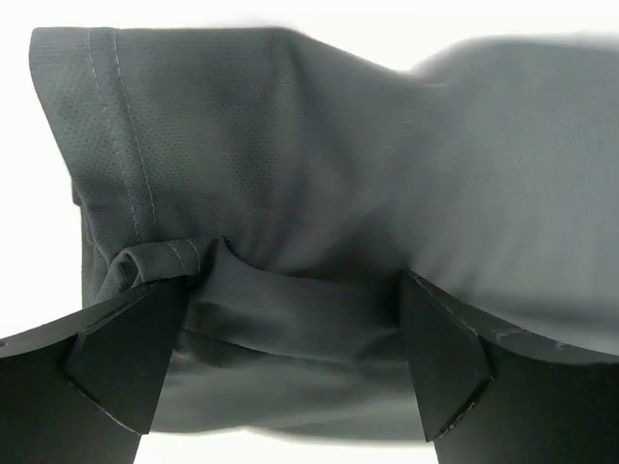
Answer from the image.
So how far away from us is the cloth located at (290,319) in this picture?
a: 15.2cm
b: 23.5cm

a

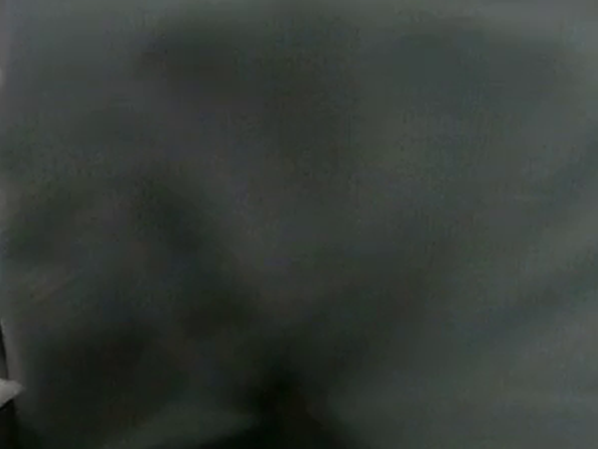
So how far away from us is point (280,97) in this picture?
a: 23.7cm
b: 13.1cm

b

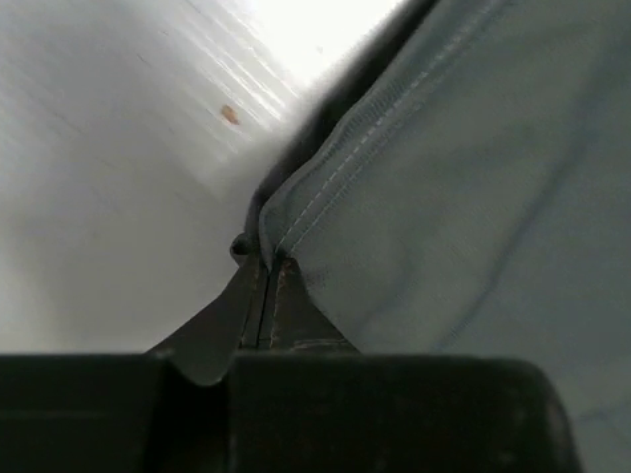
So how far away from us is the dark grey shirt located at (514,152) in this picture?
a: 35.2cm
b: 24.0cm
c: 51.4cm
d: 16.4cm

d

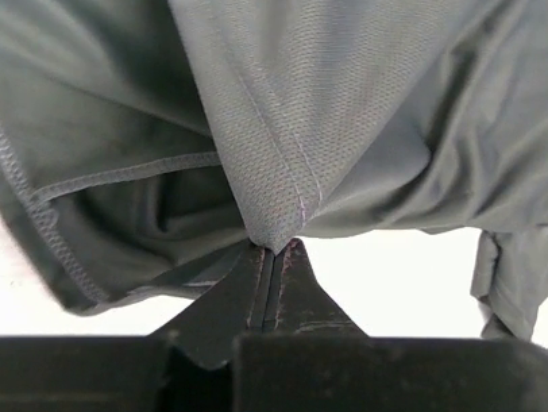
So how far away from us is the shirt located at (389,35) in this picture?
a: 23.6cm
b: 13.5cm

a

